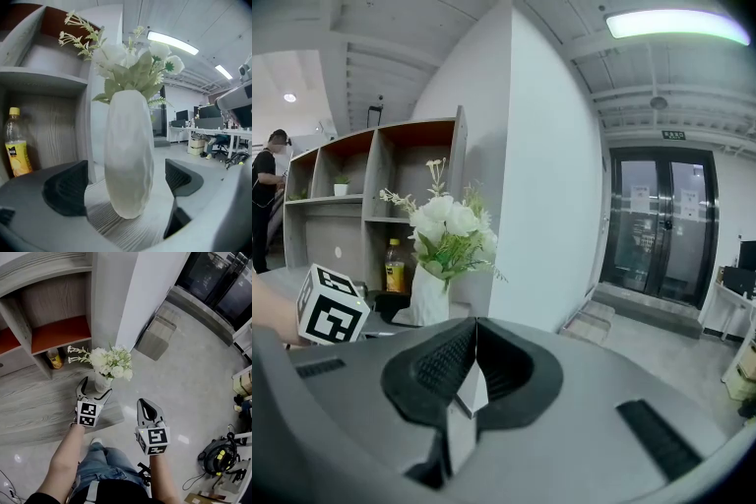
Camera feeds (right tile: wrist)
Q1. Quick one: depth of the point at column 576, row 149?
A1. 74.7 cm

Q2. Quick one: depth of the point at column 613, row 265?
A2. 227.2 cm

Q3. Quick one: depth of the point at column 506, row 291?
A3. 48.8 cm

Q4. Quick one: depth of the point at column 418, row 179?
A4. 42.1 cm

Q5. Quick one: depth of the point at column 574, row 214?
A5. 81.1 cm

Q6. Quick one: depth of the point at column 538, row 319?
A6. 73.6 cm

